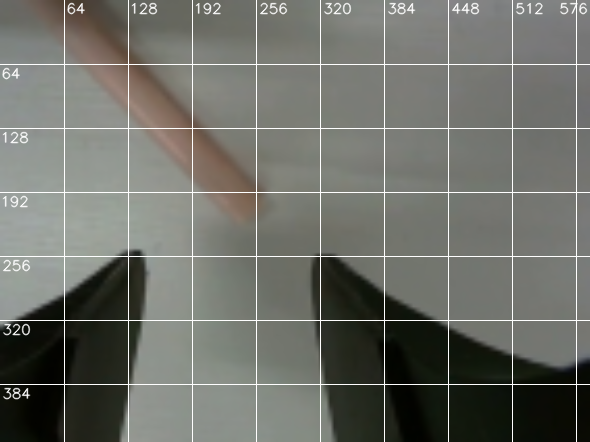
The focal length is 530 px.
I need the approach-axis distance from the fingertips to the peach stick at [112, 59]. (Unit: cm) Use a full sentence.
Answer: To be level with the peach stick at [112, 59], the gripper must still advance 5.7 centimetres.
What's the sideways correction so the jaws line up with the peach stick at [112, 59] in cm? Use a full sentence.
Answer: The off-center distance of the peach stick at [112, 59] from the gripper centerline is 3.6 centimetres to the left.
